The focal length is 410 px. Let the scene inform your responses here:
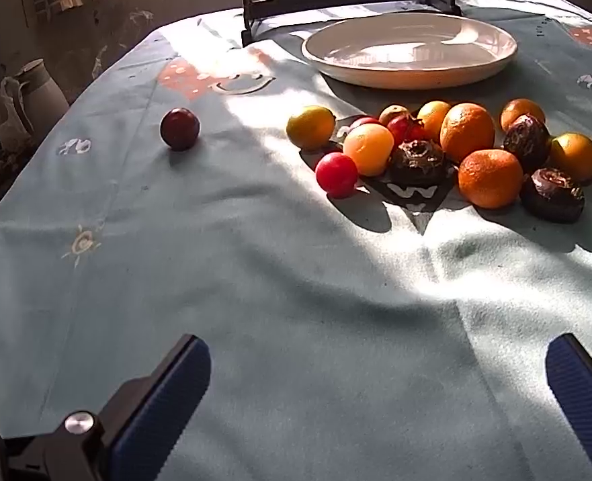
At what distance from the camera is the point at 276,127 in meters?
0.383

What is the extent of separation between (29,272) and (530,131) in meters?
0.421

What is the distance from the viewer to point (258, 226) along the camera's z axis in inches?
11.44

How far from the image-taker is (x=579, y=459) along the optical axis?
0.127 metres

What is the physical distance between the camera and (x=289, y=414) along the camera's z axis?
0.186 m

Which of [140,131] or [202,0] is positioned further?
[202,0]

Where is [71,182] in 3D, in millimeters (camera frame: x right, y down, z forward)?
(-237, -55, 383)

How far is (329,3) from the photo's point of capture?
24.67 inches

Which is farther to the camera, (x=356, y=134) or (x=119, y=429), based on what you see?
(x=356, y=134)

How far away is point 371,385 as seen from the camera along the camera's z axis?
0.189 meters

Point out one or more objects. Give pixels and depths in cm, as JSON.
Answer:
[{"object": "table", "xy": [308, 329], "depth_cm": 22.1}, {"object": "plate", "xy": [410, 50], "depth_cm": 47.9}, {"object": "fruits", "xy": [467, 127], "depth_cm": 26.7}, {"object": "desk", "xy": [343, 316], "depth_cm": 22.3}]

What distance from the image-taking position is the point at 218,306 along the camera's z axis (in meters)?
0.245

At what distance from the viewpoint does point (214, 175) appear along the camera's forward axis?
34.8 centimetres

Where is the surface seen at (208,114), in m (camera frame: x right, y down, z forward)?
(-0.099, -0.135, 0.432)

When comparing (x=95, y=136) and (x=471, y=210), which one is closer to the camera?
(x=471, y=210)

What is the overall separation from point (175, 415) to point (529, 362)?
16.6cm

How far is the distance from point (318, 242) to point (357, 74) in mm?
203

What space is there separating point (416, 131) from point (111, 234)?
0.852ft
